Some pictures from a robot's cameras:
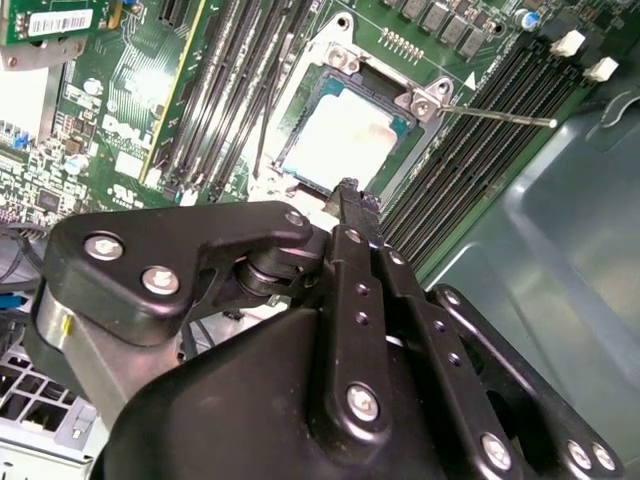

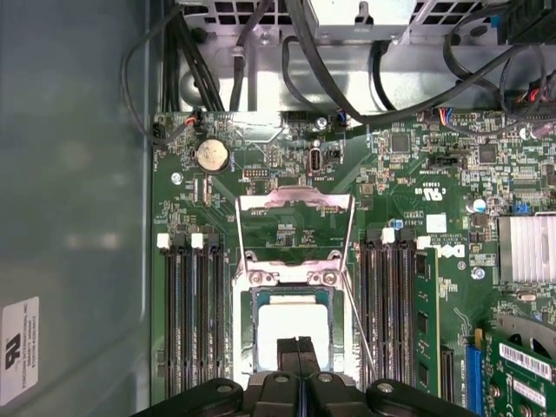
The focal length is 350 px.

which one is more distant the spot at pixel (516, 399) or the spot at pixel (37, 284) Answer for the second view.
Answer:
the spot at pixel (516, 399)
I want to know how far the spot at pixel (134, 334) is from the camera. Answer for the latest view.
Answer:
about 20.0 cm
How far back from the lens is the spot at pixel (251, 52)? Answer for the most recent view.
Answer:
about 24.3 cm
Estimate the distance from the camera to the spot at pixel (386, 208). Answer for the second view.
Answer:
about 22.4 cm
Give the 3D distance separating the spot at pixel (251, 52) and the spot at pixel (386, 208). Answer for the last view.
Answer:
about 14.3 cm
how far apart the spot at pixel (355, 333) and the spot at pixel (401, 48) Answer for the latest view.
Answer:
about 19.9 cm
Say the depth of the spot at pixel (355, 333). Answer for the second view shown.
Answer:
about 21.8 cm
